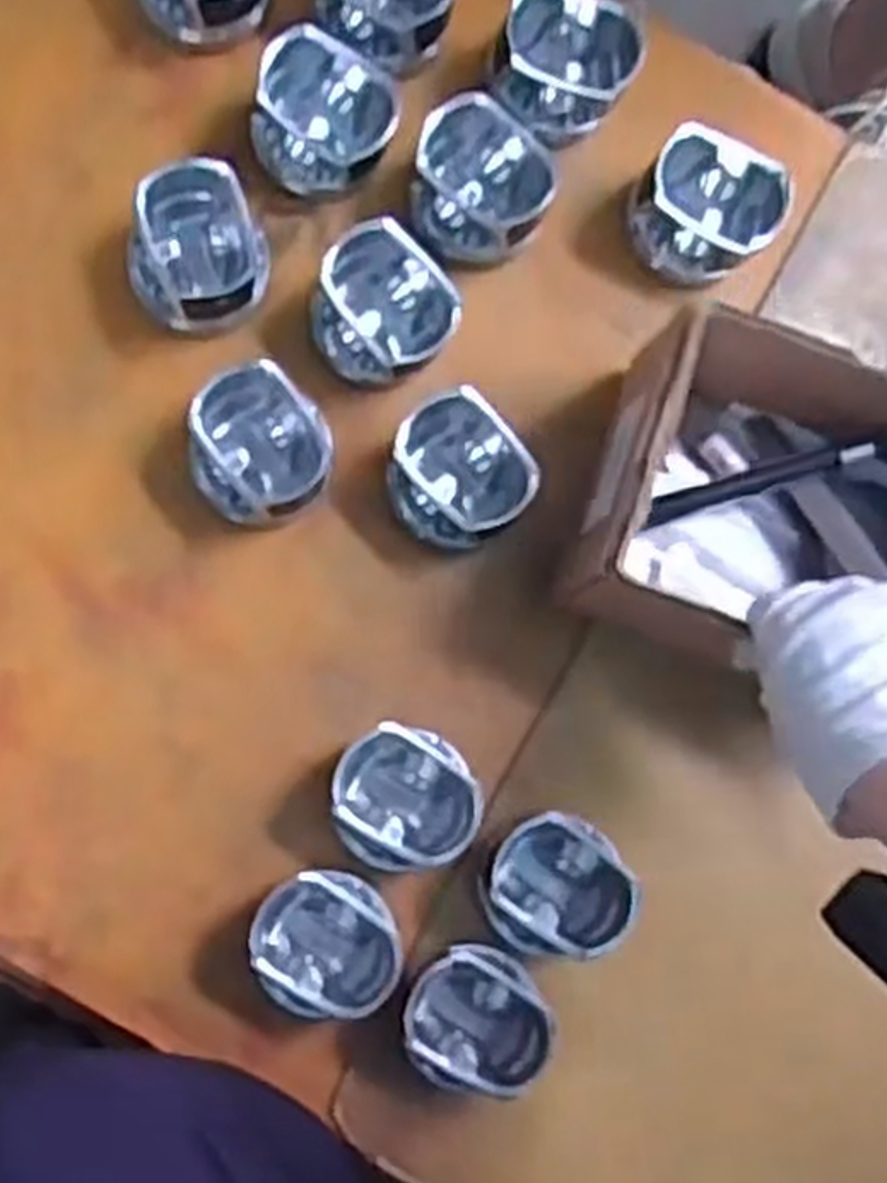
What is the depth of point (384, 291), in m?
0.660
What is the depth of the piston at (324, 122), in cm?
68.3
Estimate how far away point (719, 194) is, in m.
0.663
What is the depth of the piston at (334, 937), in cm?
66.4
